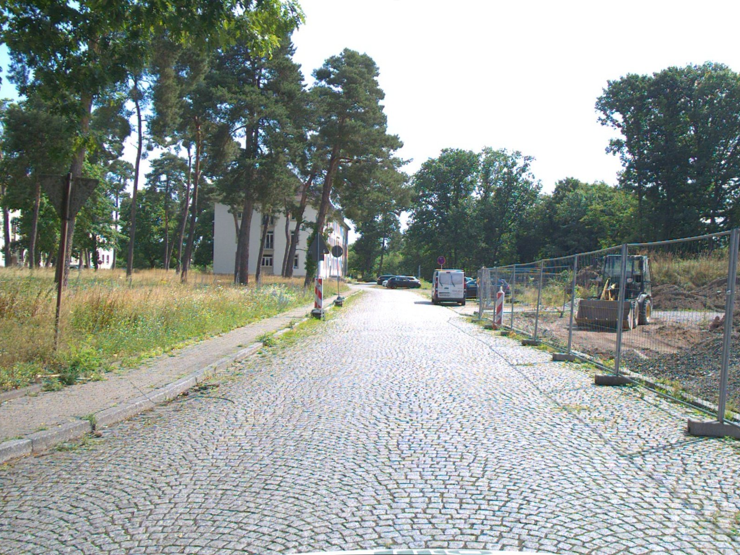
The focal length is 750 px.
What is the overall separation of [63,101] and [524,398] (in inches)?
264

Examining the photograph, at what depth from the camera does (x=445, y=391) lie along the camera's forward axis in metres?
9.77

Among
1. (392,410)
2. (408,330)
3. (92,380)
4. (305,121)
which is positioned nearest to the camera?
(392,410)

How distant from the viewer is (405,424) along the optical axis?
7.50 m

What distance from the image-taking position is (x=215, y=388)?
10.3 meters

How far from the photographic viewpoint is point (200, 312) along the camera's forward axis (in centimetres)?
1822

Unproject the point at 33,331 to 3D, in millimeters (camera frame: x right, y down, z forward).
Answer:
(-5183, 792, 11704)

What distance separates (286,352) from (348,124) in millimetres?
42384

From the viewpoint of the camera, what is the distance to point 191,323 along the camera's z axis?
16954 millimetres

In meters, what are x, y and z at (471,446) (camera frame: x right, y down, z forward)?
(0.93, 1.45, 6.75)

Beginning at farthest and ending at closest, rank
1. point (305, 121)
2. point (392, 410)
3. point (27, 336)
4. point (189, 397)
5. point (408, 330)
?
point (305, 121) > point (408, 330) > point (27, 336) > point (189, 397) > point (392, 410)

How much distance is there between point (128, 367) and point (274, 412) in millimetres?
4175

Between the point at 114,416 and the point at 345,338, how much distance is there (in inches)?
415

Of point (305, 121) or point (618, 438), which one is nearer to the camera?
point (618, 438)

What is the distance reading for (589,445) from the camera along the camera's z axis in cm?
683

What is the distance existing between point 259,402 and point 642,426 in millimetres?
4373

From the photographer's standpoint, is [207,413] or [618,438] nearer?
[618,438]

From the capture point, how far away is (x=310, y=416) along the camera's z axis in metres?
8.04

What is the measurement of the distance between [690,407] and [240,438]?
545 cm

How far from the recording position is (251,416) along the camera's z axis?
8.09 m

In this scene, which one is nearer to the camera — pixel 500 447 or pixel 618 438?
pixel 500 447

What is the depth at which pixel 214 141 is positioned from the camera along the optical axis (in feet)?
180

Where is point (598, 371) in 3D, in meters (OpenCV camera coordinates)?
(3.89, 1.52, 12.60)
